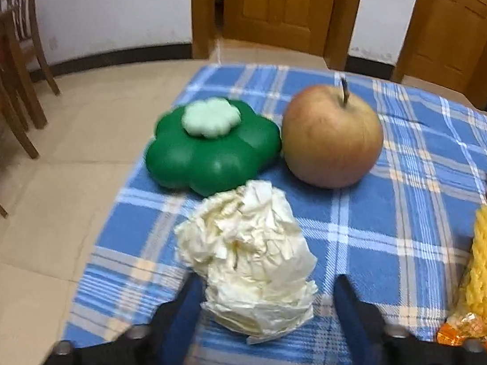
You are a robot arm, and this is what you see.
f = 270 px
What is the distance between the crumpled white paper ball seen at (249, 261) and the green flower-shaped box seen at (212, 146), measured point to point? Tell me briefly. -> About 8.8 cm apart.
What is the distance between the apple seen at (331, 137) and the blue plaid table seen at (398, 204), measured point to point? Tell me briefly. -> About 7.9 cm apart.
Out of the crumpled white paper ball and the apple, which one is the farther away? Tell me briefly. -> The apple is farther.
